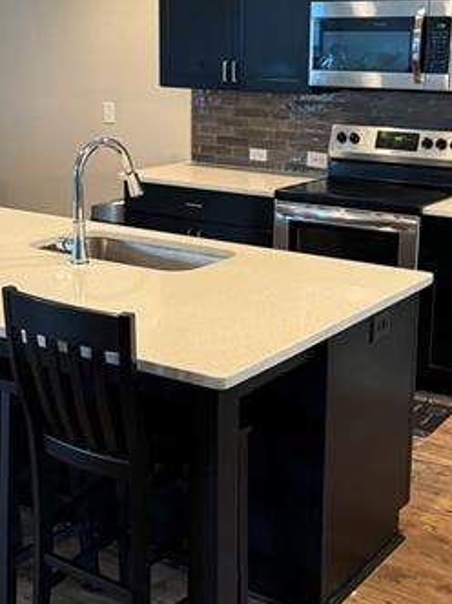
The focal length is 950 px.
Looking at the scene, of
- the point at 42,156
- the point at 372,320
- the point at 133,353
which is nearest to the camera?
the point at 133,353

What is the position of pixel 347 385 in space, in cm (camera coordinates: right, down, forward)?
(32, 22, 252)

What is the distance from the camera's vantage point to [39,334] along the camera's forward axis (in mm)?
2131

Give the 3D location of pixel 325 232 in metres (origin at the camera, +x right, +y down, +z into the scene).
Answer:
(0.44, -0.31, 4.24)

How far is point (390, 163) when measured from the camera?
15.1ft

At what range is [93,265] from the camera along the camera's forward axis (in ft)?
9.54

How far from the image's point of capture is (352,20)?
168 inches

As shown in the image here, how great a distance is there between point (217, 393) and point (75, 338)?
331mm

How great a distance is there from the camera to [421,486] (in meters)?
3.42

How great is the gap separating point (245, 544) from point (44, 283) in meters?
0.90

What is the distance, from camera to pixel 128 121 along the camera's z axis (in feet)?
18.1

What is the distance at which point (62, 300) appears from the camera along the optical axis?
2491 mm

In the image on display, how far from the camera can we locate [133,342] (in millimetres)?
2038

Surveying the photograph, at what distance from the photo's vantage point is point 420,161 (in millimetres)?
4505

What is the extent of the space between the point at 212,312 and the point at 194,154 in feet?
10.0

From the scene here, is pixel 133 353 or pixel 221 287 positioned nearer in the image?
pixel 133 353

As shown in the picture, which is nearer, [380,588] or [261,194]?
[380,588]

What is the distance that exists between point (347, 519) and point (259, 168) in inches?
109

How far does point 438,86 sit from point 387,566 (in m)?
2.14

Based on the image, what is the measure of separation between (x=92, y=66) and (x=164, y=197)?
1330mm

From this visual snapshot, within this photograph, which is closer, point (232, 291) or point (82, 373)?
point (82, 373)

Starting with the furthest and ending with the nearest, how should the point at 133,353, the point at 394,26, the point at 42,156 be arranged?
the point at 42,156
the point at 394,26
the point at 133,353

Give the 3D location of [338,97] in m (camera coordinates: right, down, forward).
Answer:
(0.56, -1.03, 4.76)
